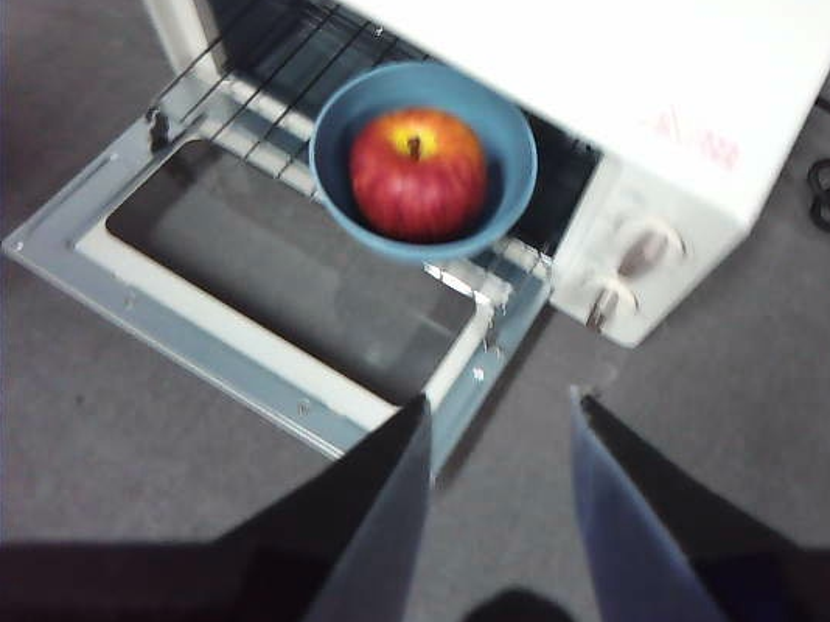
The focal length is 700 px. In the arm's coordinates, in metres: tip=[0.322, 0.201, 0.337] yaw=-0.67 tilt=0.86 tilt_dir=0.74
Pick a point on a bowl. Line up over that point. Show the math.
Bowl: at (515, 193)
Going straight down, the gripper lands at: (401, 565)
Offset right in the picture ≈ 0.038 m
Offset up in the picture ≈ 0.173 m
Picture right, in the arm's axes = (cos(yaw), sin(yaw)) = (cos(-0.67), sin(-0.67)) = (0.784, -0.621)
Picture up, in the arm's axes = (-sin(yaw), cos(yaw)) = (0.621, 0.784)
Move = offset right × picture right + offset up × picture up = 0.038 × (0.784, -0.621) + 0.173 × (0.621, 0.784) = (0.137, 0.112) m
Goal = tip + move = (0.322, 0.201) + (0.137, 0.112) = (0.459, 0.313) m
Length of the move = √(0.137² + 0.112²) = 0.177 m
Lined up before moving (within 0.02 m)? 0.177 ≥ 0.02, so no
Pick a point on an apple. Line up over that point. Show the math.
Apple: at (420, 174)
Going straight down, the gripper lands at: (401, 565)
Offset right in the picture ≈ -0.014 m (measured parallel to the ground, though from here the point appears right of the landing spot)
Offset up in the picture ≈ 0.167 m
Picture right, in the arm's axes = (cos(yaw), sin(yaw)) = (cos(-0.67), sin(-0.67)) = (0.784, -0.621)
Picture up, in the arm's axes = (-sin(yaw), cos(yaw)) = (0.621, 0.784)
Move = offset right × picture right + offset up × picture up = -0.014 × (0.784, -0.621) + 0.167 × (0.621, 0.784) = (0.093, 0.140) m
Goal = tip + move = (0.322, 0.201) + (0.093, 0.140) = (0.415, 0.341) m
Length of the move = √(0.093² + 0.140²) = 0.168 m
Lined up before moving (within 0.02 m)? 0.168 ≥ 0.02, so no
